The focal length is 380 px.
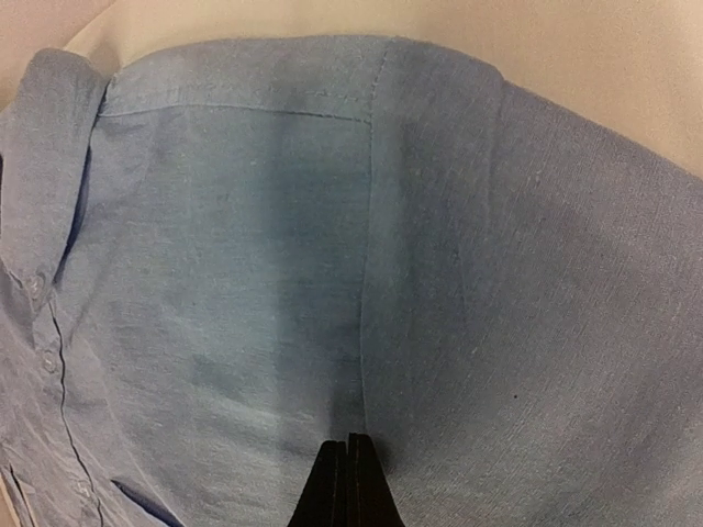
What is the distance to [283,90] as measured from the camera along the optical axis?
0.337 feet

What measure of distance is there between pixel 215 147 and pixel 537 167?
93 mm

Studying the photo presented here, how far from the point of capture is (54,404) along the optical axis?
6.65 inches

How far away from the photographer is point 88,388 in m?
0.156

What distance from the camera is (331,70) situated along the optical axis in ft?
0.320

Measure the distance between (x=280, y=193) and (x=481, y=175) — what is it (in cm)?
5.3

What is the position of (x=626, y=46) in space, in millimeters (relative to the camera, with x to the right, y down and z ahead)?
(70, -54, 64)

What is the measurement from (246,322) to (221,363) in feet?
0.061

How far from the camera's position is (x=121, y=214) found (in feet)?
0.445

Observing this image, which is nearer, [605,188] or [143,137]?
[605,188]

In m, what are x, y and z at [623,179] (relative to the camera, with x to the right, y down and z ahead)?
(0.063, -0.019, 0.068)

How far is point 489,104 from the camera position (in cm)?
8.1

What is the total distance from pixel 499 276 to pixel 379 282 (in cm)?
3.0

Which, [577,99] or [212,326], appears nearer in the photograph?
[577,99]

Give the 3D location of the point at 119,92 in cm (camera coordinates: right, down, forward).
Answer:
(-10.0, -7.6, 13.6)

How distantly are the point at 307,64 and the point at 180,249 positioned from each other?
72 mm

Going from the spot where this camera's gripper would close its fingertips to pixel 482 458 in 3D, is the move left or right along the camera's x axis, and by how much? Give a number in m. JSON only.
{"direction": "right", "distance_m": 0.037}

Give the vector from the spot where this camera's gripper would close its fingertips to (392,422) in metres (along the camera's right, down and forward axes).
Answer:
(0.014, -0.010, 0.001)

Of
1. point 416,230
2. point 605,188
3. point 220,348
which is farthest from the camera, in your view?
point 220,348

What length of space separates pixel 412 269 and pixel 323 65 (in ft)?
0.207

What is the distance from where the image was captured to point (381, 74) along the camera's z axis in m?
0.091

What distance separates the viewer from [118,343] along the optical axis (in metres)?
0.139

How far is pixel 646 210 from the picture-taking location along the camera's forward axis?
65 millimetres

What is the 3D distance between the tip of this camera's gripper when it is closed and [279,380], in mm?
28

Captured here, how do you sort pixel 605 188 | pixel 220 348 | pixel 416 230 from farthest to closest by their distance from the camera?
pixel 220 348 → pixel 416 230 → pixel 605 188

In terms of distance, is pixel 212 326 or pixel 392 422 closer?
pixel 392 422

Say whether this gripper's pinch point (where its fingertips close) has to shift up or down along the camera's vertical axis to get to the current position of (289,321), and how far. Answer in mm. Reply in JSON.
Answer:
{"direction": "up", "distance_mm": 36}
